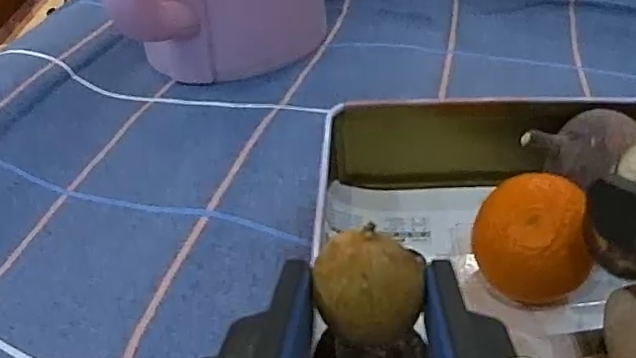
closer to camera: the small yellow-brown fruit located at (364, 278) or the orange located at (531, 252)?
The small yellow-brown fruit is nearer the lens.
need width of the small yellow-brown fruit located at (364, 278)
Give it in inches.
Looks like 1.0 in.
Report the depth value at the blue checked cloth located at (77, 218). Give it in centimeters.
It's 21.6 cm away.
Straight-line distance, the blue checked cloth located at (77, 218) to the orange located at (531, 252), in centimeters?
That's roughly 20.1 cm.
